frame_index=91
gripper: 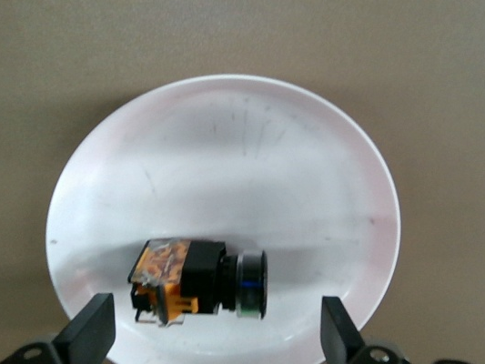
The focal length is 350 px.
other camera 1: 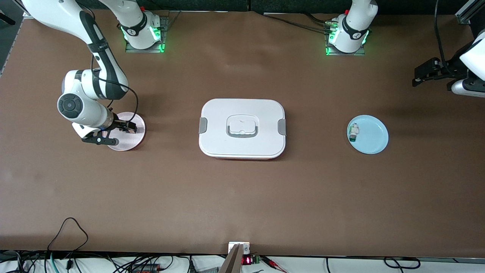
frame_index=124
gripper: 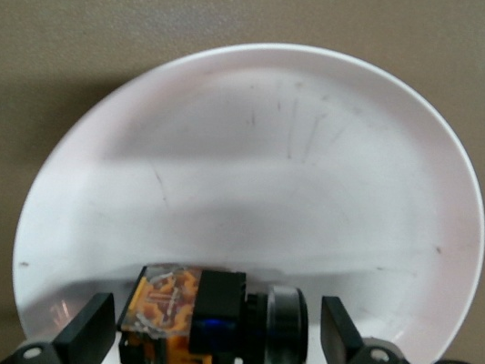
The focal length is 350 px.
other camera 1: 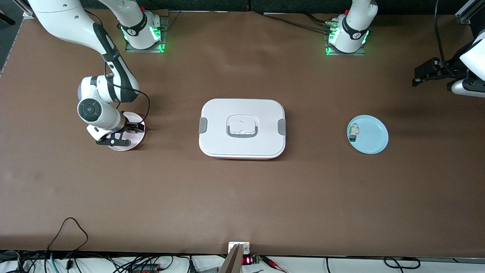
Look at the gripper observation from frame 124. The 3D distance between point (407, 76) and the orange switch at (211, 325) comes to 120 millimeters.
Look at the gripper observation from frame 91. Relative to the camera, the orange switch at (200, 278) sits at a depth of 171 millimeters.
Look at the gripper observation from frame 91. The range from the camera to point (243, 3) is 166 millimeters.
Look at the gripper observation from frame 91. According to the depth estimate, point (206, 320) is 216 millimeters from the camera.
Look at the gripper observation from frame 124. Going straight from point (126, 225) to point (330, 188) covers 84 millimeters.
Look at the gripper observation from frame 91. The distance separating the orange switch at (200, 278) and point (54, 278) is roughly 77 millimeters.
